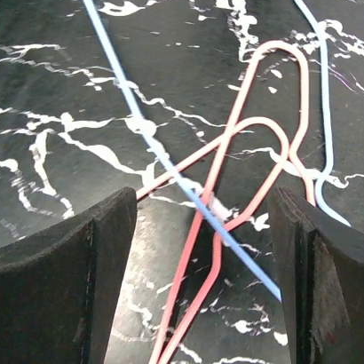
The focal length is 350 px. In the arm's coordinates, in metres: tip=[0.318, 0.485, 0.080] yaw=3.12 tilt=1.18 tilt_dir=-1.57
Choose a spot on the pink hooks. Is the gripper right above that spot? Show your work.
Pink hooks: pixel (279, 128)
Going straight down, the gripper lands at: (210, 211)
Offset right in the picture ≈ 0.042 m
Offset up in the picture ≈ 0.050 m
Picture right, in the arm's axes = (cos(yaw), sin(yaw)) = (cos(3.12), sin(3.12)) = (-1.000, 0.022)
Picture up, in the arm's axes = (-sin(yaw), cos(yaw)) = (-0.022, -1.000)
Move = offset right × picture right + offset up × picture up = 0.042 × (-1.000, 0.022) + 0.050 × (-0.022, -1.000) = (-0.043, -0.049) m
New position = tip + move = (0.318, 0.485) + (-0.043, -0.049) = (0.275, 0.436) m
Distance to move = √((-0.043)² + (-0.049)²) = 0.065 m
Lined up (within 0.02 m)? 0.065 ≥ 0.02, so no
